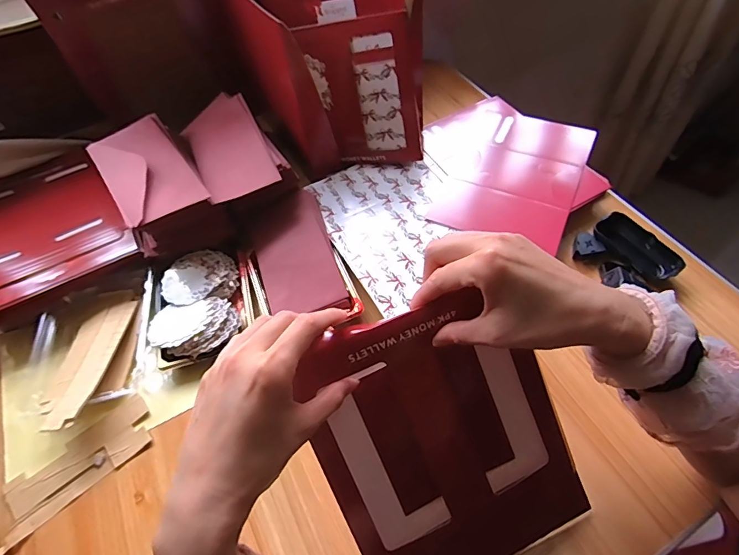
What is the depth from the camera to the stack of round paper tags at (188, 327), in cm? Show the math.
Edges: (147, 338), (240, 319)
True size across the line of sight ≈ 11.2 cm
Apparent size = √((240 − 147)² + (338 − 319)²) = 95 px
Focal length ≈ 430 px
Depth = focal length × true size / apparent size = 430 × 11.2 / 95 = 50.7 cm
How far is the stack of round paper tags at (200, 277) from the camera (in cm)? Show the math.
Edges: (161, 284), (238, 271)
True size across the line of sight ≈ 10.2 cm
Apparent size = √((238 − 161)² + (284 − 271)²) = 78 px
Depth = focal length × true size / apparent size = 430 × 10.2 / 78 = 56.2 cm
